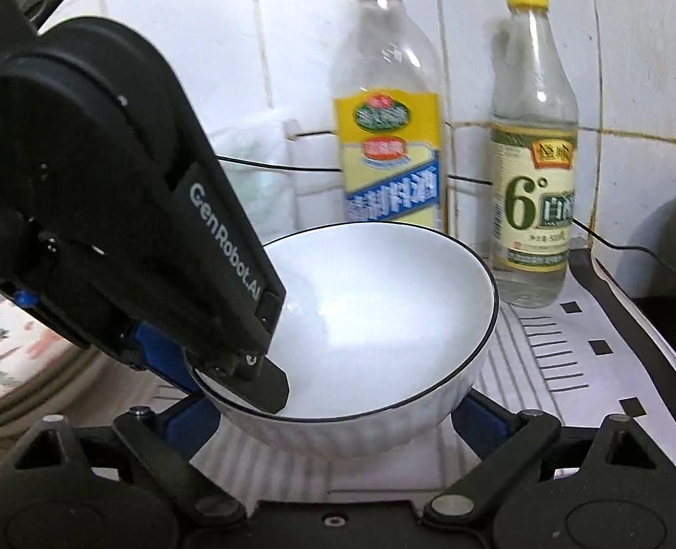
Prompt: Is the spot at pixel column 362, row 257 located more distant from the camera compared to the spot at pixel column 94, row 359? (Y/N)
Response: N.

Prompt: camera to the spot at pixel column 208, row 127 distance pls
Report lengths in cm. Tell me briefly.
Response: Maybe 32.9cm.

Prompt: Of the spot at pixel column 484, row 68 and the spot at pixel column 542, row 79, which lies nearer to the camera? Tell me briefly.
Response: The spot at pixel column 542, row 79 is in front.

